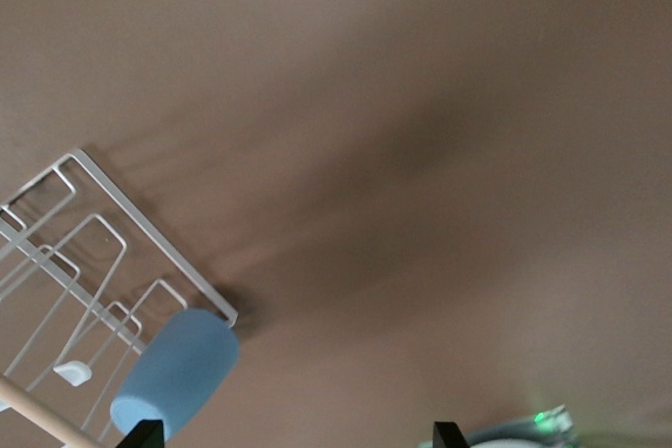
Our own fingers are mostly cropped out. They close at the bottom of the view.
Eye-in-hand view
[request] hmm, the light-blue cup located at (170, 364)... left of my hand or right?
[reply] It's left for the light-blue cup located at (170, 364).
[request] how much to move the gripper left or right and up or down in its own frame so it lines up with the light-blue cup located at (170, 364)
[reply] Go 126 mm to the left and 48 mm down.
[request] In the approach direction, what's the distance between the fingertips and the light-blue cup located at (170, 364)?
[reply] Approx. 218 mm.
